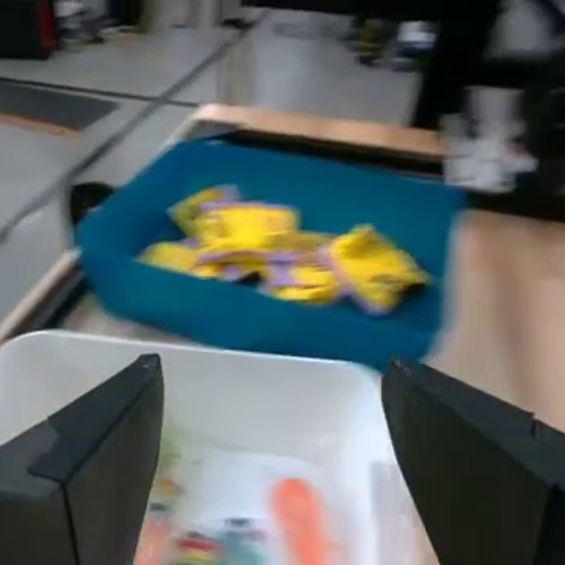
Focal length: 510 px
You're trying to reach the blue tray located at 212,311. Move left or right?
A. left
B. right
A

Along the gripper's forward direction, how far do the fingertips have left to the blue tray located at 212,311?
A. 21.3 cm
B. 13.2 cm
A

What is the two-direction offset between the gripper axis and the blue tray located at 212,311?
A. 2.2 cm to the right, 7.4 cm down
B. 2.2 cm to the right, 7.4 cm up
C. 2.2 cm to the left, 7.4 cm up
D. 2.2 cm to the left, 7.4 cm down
D

